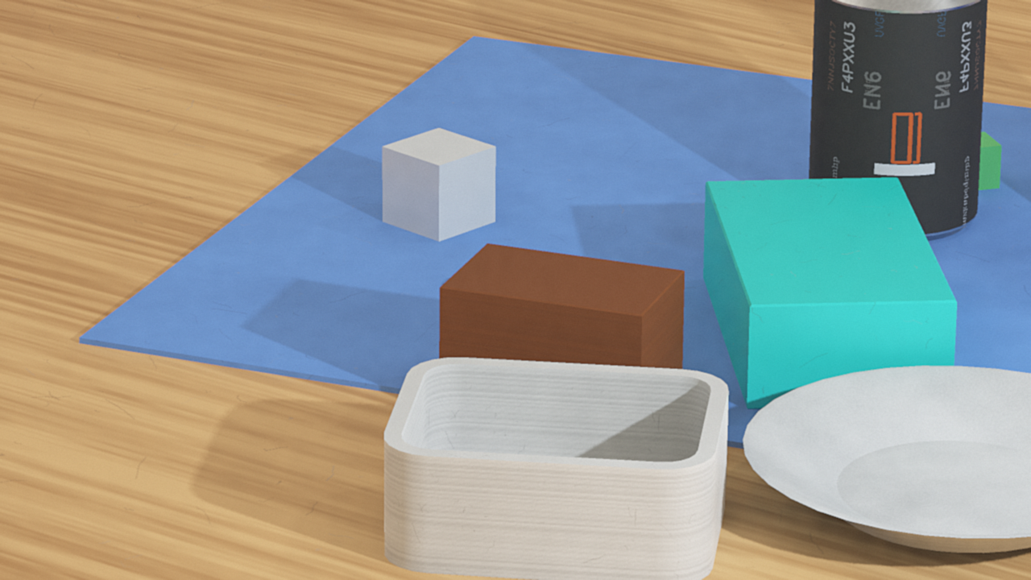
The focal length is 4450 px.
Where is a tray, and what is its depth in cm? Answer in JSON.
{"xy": [555, 494], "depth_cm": 158.9}
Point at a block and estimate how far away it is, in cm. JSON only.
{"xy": [438, 184], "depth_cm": 190.7}
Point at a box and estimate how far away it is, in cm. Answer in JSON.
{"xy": [821, 282], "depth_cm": 175.2}
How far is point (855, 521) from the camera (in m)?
1.60
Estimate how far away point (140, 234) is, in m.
1.93
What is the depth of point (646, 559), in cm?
159.4
